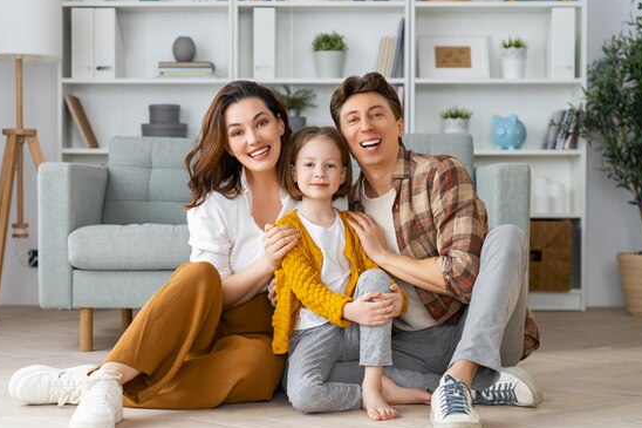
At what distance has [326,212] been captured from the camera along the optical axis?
2315mm

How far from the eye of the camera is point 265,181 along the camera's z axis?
241 centimetres

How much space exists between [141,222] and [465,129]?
71.9 inches

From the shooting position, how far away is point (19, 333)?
3875mm

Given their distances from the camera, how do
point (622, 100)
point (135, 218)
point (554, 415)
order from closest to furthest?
point (554, 415), point (135, 218), point (622, 100)

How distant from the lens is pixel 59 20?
455cm

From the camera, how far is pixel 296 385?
7.32ft

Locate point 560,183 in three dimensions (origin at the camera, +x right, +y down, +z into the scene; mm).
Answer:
(1208, -154, 4991)

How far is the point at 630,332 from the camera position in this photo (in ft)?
13.1

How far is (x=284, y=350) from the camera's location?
229 centimetres

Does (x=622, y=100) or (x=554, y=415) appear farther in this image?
(x=622, y=100)

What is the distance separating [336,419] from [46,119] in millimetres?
3319

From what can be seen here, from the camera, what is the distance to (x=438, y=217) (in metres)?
2.31

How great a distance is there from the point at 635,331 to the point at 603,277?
3.48 ft

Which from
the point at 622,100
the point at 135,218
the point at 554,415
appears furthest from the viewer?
the point at 622,100

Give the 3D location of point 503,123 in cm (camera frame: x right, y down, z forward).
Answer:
(90, -44, 487)

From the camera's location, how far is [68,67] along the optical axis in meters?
4.92

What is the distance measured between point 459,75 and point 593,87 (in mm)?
647

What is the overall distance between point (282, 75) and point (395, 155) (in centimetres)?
278

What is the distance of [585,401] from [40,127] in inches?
135

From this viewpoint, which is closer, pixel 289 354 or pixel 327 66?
pixel 289 354

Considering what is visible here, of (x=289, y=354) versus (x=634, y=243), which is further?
(x=634, y=243)

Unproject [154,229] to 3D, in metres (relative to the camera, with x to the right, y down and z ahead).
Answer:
(-0.56, 0.05, 3.34)
